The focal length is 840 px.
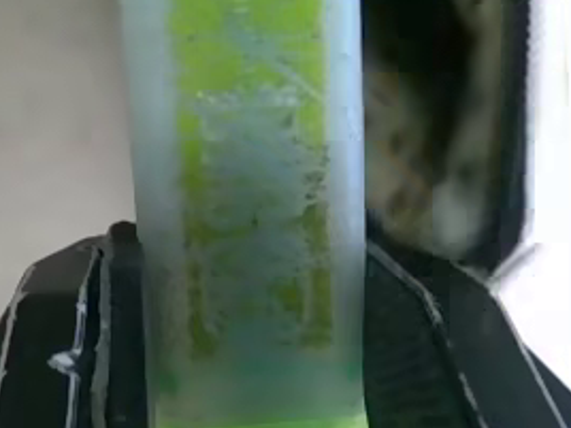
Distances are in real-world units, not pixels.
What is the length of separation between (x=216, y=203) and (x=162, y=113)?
0.010 m

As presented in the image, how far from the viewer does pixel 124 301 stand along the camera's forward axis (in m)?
0.078

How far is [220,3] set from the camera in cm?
8.0

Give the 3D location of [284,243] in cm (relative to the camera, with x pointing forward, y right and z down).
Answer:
(8.7, 0.0, 0.3)

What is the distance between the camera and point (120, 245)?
0.282 feet

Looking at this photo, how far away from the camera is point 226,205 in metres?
0.085

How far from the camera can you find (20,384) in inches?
2.54

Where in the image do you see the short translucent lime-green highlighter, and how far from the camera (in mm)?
(241,177), 84 mm

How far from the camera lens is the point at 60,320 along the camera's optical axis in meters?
0.073

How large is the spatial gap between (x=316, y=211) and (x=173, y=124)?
1.7 cm

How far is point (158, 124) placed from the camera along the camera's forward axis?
8.3 cm

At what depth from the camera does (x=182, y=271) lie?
8.6 centimetres

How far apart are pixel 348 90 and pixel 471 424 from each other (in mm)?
36

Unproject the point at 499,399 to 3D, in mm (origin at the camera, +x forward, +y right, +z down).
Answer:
(68, 16, 14)
